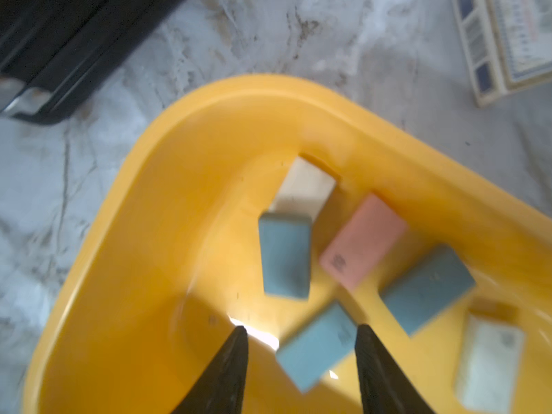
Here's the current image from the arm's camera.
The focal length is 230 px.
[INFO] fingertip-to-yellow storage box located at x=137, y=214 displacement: left 57 mm, up 50 mm, forward 7 mm
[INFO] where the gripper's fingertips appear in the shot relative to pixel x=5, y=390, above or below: above
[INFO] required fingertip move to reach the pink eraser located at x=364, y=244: right 30 mm, up 19 mm, forward 35 mm
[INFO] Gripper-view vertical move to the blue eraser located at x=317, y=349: down
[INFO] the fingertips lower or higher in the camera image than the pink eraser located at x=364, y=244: lower
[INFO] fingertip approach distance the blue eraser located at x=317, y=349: 16 mm
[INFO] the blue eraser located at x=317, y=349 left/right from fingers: right 7 mm
